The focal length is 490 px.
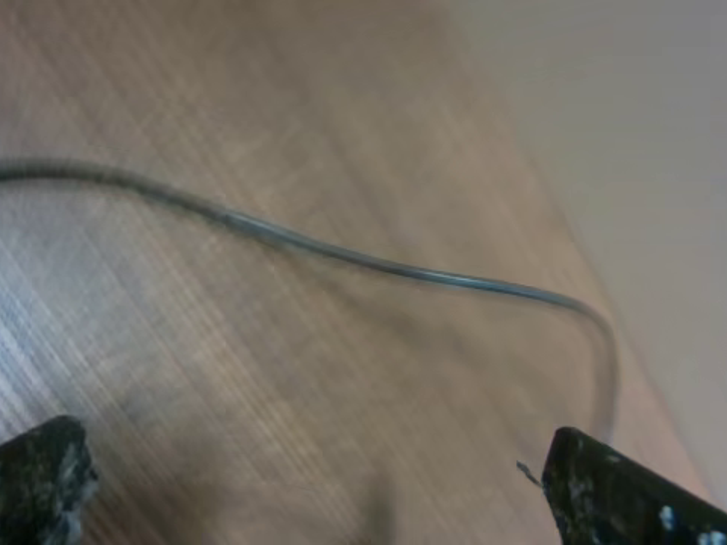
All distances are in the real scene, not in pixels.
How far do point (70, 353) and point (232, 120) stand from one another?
0.09 metres

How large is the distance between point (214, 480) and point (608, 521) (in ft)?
0.30

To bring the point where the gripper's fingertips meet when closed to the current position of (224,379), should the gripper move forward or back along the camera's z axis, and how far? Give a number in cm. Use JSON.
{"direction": "forward", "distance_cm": 4.2}

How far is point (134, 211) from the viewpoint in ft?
0.44

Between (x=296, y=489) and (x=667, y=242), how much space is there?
8.66 inches

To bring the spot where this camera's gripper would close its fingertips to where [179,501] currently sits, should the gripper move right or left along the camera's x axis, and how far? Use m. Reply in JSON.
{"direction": "left", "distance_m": 0.038}

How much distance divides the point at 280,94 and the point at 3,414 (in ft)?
0.44

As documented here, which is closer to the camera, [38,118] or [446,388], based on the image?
[38,118]

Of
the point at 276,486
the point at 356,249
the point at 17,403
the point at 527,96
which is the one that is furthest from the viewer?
the point at 527,96

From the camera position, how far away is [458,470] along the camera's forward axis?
0.602 feet

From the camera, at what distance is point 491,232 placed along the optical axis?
0.24 m

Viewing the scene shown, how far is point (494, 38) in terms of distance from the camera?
0.851 feet

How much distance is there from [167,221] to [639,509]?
0.13 m

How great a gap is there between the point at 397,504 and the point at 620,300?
18.8cm

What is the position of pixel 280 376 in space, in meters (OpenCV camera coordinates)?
(-0.025, 0.032, 0.148)

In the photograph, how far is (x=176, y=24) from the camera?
16.0 cm

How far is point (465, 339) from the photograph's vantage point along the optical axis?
20.7cm

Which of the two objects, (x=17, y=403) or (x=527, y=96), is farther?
(x=527, y=96)

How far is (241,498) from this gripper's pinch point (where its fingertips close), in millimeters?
51

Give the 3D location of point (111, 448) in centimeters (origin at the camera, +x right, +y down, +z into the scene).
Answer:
(-6.1, 4.3, 11.3)

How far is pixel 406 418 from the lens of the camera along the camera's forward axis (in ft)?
0.57

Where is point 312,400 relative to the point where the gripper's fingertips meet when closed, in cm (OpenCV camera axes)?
(-0.7, 0.6, 5.8)

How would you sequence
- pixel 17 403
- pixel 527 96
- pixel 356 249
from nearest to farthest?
pixel 17 403
pixel 356 249
pixel 527 96

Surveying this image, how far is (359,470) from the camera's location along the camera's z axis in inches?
6.17

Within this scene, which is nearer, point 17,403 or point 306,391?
point 17,403

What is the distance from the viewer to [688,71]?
0.22 m

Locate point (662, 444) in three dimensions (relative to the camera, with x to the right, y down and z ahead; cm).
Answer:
(16.7, 9.7, 28.7)
